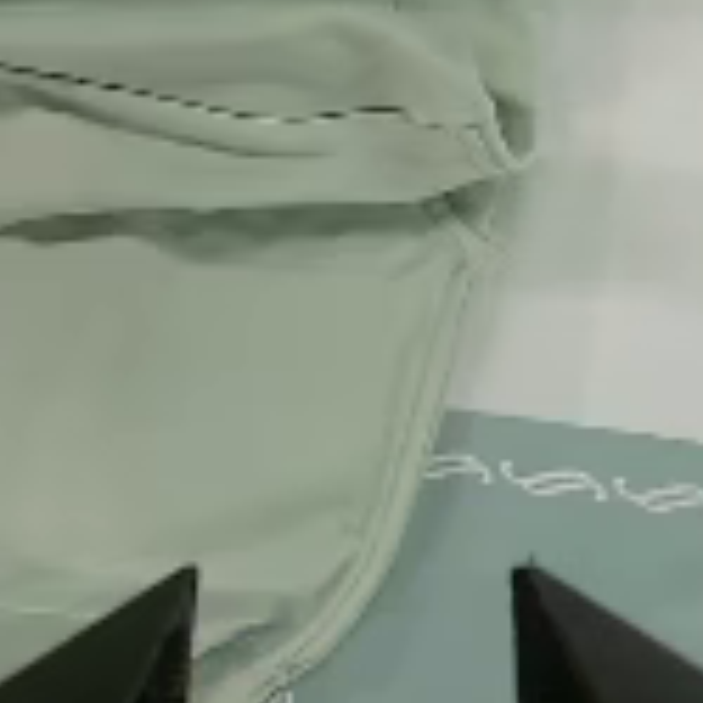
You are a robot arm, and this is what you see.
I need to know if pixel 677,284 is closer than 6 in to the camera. nope
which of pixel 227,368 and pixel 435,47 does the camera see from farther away Pixel 227,368 is more distant.
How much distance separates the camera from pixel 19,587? The camera is 17.8 in from pixel 19,587.
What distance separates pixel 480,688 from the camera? Around 17.1 in.
